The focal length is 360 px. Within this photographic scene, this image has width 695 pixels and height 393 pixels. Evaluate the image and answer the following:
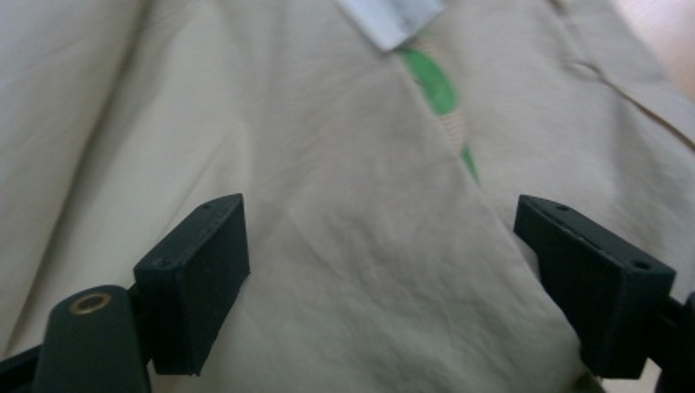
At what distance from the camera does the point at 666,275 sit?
6.8cm

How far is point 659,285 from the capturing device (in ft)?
0.22

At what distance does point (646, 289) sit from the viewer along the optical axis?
6.9 centimetres

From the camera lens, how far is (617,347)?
0.236ft

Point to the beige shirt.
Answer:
(343,205)

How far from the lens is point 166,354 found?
0.234ft

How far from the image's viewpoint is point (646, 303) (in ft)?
0.23
